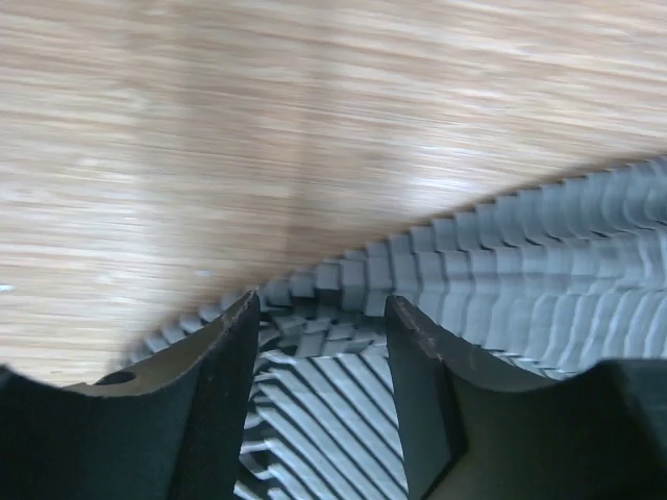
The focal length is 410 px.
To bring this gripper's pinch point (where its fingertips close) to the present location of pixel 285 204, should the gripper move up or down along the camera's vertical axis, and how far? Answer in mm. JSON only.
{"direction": "up", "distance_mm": 38}

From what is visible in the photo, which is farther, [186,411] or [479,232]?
[479,232]

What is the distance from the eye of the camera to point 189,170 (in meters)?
0.164

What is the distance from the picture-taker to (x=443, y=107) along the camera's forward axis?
16.8cm

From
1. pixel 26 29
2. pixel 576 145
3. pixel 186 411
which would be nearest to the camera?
pixel 186 411

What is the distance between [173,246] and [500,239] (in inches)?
5.65

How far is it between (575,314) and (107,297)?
0.215 metres

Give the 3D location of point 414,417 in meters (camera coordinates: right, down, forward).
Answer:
(0.019, 0.040, 0.098)

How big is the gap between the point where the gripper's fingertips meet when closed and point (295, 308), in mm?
35

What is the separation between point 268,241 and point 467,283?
9.0 cm

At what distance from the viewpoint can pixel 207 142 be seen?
162 mm

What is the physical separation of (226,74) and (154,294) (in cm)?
9.7

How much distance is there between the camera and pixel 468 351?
0.300 ft

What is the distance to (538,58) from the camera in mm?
166

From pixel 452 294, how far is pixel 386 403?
0.062m

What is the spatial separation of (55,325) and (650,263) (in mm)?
269

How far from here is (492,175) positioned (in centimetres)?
17.9

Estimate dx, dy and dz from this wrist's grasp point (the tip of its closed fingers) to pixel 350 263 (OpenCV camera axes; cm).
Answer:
(1.0, -1.4, 3.0)

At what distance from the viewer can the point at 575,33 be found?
0.165 meters

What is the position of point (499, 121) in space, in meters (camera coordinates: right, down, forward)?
(0.070, -0.055, 0.172)

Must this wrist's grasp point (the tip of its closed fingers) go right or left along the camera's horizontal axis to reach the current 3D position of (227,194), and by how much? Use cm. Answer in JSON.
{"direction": "left", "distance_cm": 4.1}

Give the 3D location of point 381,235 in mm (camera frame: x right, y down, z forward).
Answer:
(21, -7, 181)

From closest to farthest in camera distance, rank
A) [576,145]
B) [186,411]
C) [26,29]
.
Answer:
[186,411], [26,29], [576,145]

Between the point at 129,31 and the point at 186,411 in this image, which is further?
the point at 129,31

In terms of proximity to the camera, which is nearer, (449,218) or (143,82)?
(143,82)

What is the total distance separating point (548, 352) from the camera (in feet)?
0.657

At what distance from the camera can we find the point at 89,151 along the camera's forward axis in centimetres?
15.8
